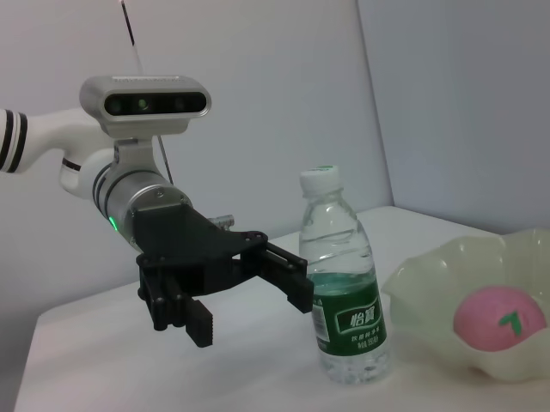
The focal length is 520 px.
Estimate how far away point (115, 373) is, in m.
0.536
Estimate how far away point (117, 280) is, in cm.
82.9
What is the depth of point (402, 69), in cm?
79.9
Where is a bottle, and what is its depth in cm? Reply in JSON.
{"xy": [346, 313], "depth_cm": 40.8}
